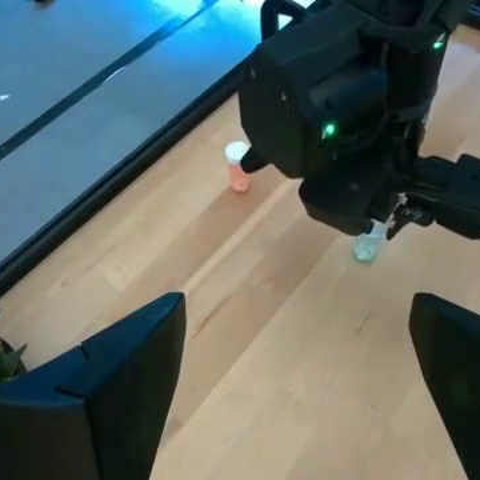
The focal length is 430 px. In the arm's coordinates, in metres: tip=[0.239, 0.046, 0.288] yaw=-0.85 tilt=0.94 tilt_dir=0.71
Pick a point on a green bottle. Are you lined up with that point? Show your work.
Green bottle: at (368, 246)
Going straight down, the gripper lands at: (267, 469)
Error right in the picture ≈ 0.110 m
Error up in the picture ≈ 0.211 m
Picture right, in the arm's axes = (cos(yaw), sin(yaw)) = (cos(-0.85), sin(-0.85)) = (0.660, -0.751)
Picture up, in the arm's axes = (-sin(yaw), cos(yaw)) = (0.751, 0.660)
Move = error right × picture right + error up × picture up = 0.110 × (0.660, -0.751) + 0.211 × (0.751, 0.660) = (0.231, 0.057) m
New position = tip + move = (0.239, 0.046) + (0.231, 0.057) = (0.470, 0.103) m
Distance to move = √(0.231² + 0.057²) = 0.238 m
Lined up (within 0.02 m)? 0.238 ≥ 0.02, so no
